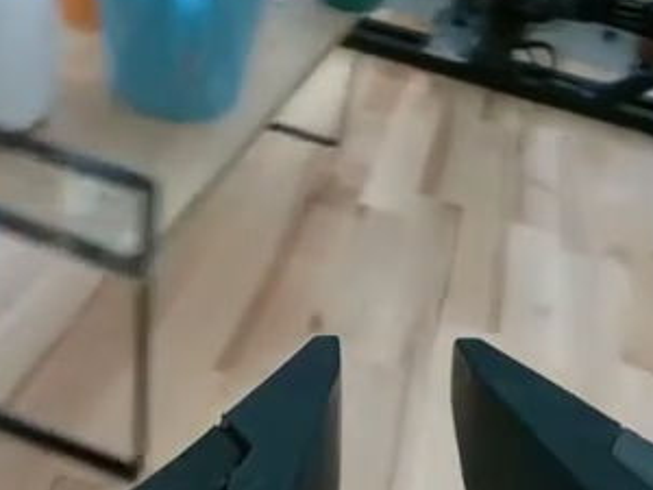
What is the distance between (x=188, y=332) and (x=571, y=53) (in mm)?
654

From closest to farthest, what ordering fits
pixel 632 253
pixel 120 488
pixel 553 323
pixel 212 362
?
pixel 120 488 < pixel 212 362 < pixel 553 323 < pixel 632 253

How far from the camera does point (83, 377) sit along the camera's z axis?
41.9 cm

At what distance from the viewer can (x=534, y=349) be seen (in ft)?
1.62

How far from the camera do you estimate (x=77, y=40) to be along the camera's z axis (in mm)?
422

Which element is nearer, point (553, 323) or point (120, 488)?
point (120, 488)

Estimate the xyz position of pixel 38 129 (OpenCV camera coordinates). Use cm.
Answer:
(-14.2, -5.7, 34.8)

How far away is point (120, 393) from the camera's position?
0.42m

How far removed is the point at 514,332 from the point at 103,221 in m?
0.32

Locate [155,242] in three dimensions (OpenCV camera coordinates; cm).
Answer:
(-6.9, -0.1, 28.4)

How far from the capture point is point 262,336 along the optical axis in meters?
0.46

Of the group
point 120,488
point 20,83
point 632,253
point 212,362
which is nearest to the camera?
point 20,83

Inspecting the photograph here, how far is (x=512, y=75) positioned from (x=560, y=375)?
453 mm

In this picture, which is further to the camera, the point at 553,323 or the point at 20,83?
the point at 553,323

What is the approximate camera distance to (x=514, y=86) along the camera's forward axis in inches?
32.60

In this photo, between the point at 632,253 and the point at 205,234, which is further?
the point at 632,253

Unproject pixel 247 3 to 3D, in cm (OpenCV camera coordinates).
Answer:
(-3.9, -11.7, 34.2)

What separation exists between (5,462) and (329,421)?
34.6 cm

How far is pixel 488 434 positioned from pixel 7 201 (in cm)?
26.3

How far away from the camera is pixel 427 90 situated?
0.77 m

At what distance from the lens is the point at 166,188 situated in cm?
33.0

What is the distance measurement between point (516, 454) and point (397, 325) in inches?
16.39

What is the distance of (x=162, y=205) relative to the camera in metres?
0.32
